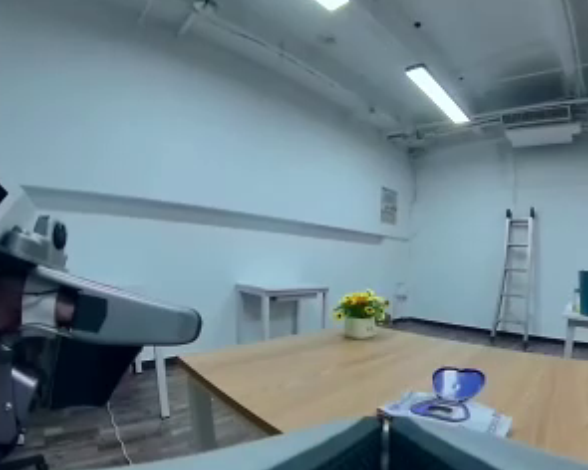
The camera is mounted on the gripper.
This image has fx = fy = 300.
In this picture, how far from the camera is the pack @ column 443, row 405? [cm] -> 42 cm
What depth does the camera see the spot at column 299, row 251 at? [cm] -> 353 cm
So is the spot at column 457, row 44 further from the camera than 100 cm, would you say? Reply YES or NO. -> YES
What's the camera's distance to the spot at column 469, row 174? [cm] -> 407 cm
What's the camera's distance to the spot at column 186, row 108? [cm] -> 275 cm
Out of the spot at column 475, row 243 and the spot at column 537, row 232, which is closer in? -> the spot at column 537, row 232
Please report the distance between the lens and the spot at column 491, row 0. [cm] -> 196 cm
